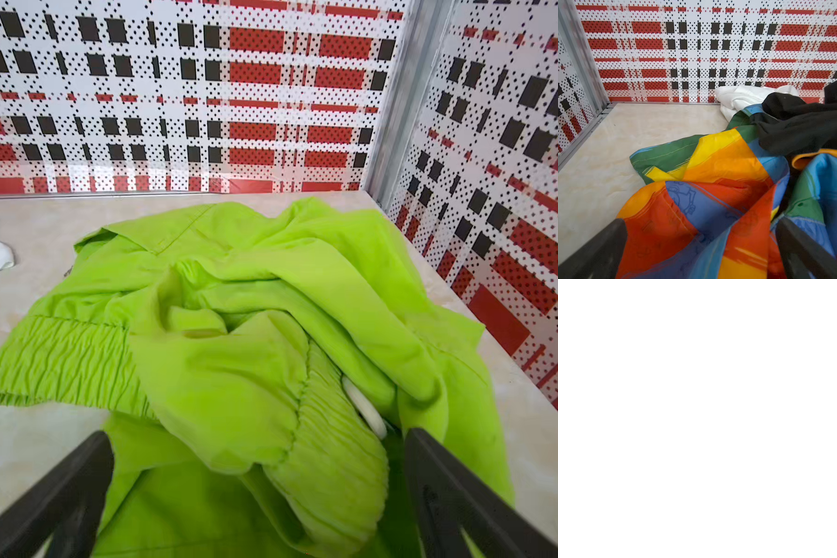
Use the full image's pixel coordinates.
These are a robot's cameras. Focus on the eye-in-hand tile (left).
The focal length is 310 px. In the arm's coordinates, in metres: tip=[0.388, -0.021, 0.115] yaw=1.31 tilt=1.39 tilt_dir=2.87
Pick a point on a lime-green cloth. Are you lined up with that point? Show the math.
Lime-green cloth: pixel (244, 299)
Spot straight below the gripper: (254, 475)
Gap right in the picture ≈ -0.006 m
Gap up in the picture ≈ 0.082 m
Picture right, in the arm's axes = (cos(yaw), sin(yaw)) = (cos(1.31), sin(1.31)) = (0.258, 0.966)
Picture up, in the arm's axes = (-sin(yaw), cos(yaw)) = (-0.966, 0.258)
Move = gap right × picture right + gap up × picture up = -0.006 × (0.258, 0.966) + 0.082 × (-0.966, 0.258) = (-0.081, 0.015) m
Target = tip + move = (0.388, -0.021) + (-0.081, 0.015) = (0.307, -0.006) m
Distance to move = √((-0.081)² + 0.015²) = 0.082 m
Lined up (within 0.02 m)? 0.082 ≥ 0.02, so no
